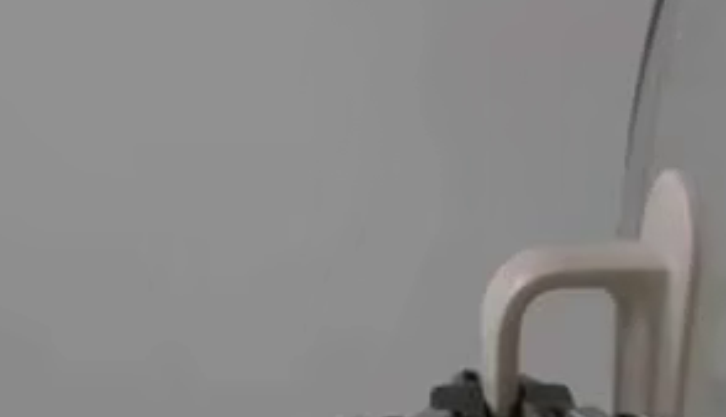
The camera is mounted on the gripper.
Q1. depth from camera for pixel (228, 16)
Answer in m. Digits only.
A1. 0.58

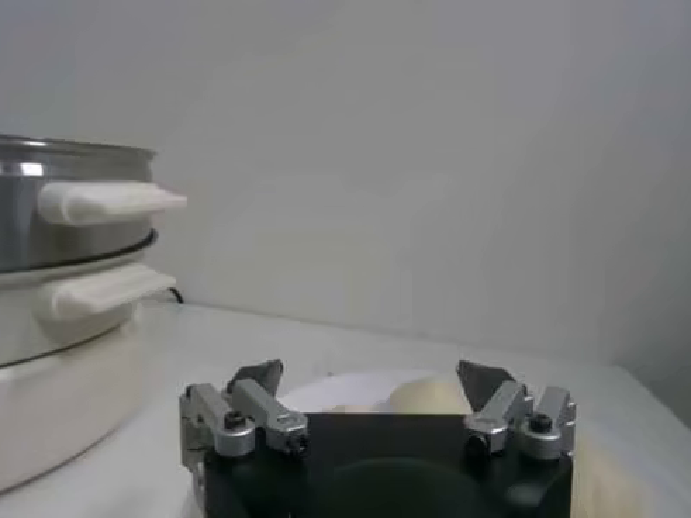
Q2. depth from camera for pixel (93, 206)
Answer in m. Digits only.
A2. 0.26

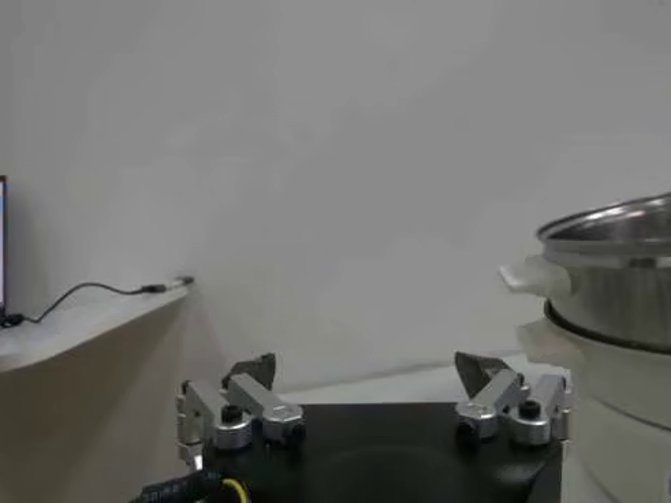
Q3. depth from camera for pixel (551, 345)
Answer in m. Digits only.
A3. 0.36

